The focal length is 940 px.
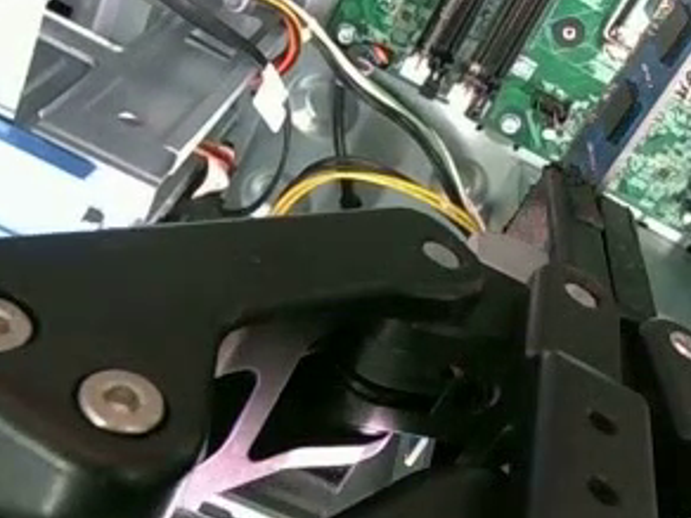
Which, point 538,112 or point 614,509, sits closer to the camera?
point 614,509

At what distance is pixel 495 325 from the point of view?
0.11 meters

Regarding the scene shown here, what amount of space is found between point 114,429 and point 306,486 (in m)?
0.24

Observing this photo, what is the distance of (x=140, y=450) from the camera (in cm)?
7.3

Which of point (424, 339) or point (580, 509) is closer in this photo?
point (580, 509)

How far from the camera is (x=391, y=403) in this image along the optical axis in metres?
0.11

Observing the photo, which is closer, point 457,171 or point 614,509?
point 614,509

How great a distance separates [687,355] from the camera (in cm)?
11.7

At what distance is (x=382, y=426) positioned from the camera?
11.1 centimetres

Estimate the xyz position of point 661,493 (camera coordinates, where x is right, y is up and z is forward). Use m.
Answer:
(0.035, -0.026, 0.100)

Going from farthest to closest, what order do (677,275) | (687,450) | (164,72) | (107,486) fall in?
1. (677,275)
2. (164,72)
3. (687,450)
4. (107,486)

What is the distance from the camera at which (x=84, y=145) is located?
25.1cm

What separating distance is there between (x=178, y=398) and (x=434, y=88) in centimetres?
29.4

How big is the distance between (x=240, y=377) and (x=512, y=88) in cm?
29.0

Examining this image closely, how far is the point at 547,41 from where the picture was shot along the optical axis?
0.35 metres

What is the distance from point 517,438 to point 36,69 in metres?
0.22

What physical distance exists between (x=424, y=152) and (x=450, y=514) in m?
0.32

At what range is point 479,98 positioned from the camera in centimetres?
36.6

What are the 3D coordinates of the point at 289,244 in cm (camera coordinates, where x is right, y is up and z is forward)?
(-0.6, 0.1, 10.4)

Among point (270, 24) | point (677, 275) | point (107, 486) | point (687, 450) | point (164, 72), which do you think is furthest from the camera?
point (677, 275)

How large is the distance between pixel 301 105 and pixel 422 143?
0.05 m

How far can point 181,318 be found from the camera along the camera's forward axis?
0.287 feet

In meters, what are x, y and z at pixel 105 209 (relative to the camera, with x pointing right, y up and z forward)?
(-0.061, 0.013, 0.255)
